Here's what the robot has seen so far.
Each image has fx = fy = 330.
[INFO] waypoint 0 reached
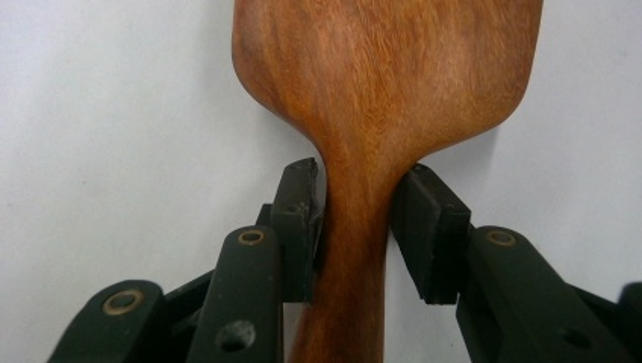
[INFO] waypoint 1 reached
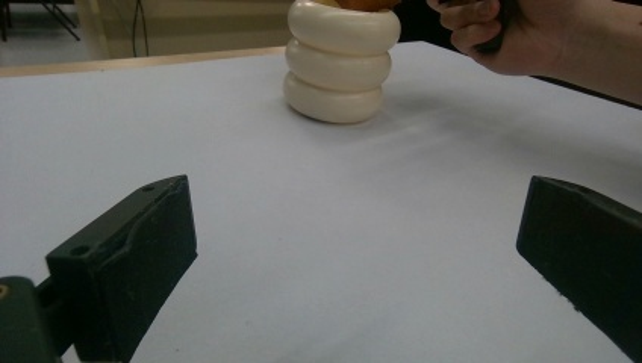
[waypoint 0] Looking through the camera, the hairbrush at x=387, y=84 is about 7 centimetres away.
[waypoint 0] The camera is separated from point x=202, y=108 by 12 centimetres.
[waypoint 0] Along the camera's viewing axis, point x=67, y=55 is 12 centimetres out.
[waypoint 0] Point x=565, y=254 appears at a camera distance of 11 centimetres.
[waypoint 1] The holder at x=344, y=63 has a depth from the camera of 28 centimetres.
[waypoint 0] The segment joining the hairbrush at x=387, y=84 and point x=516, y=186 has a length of 7 centimetres.
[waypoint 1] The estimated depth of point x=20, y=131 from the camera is 24 centimetres.
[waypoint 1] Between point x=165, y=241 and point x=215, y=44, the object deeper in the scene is point x=215, y=44.
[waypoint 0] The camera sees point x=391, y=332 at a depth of 11 centimetres.
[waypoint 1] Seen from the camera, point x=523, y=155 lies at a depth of 32 centimetres.
